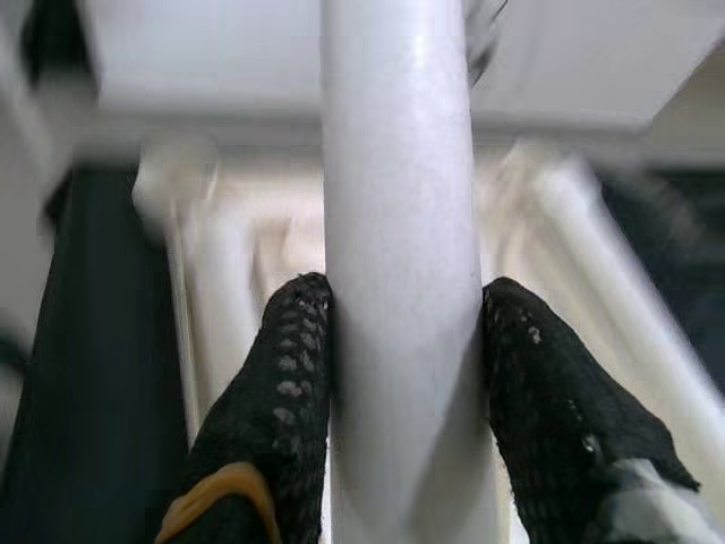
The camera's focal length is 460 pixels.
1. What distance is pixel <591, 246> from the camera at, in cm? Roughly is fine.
37cm
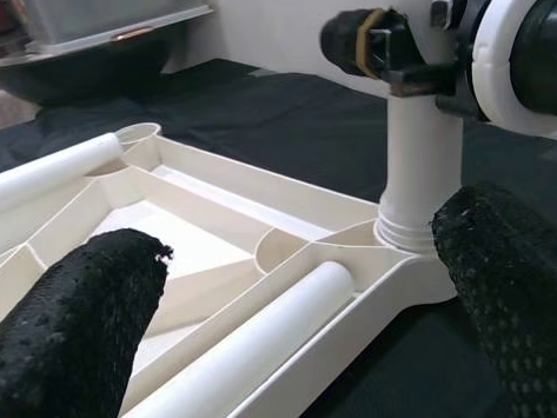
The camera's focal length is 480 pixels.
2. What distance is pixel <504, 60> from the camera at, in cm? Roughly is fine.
17cm
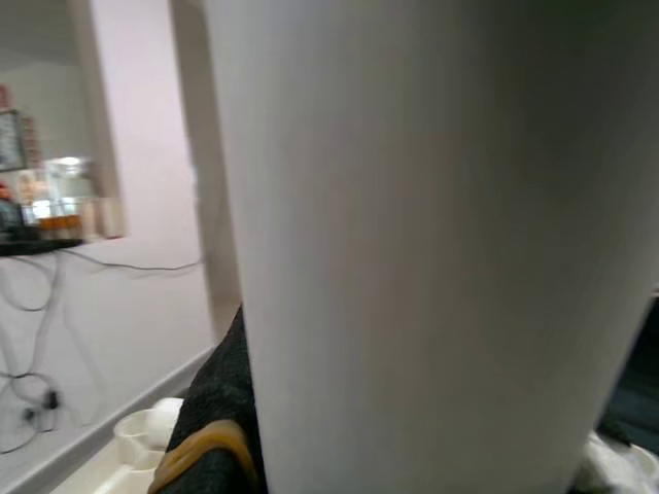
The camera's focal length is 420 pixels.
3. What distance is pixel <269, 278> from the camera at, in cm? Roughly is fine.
6cm
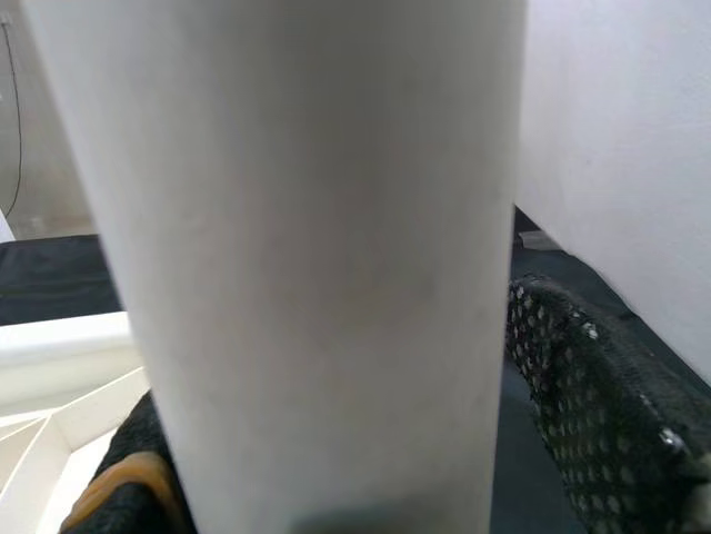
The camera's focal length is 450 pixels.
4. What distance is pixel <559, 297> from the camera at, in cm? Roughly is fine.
8cm
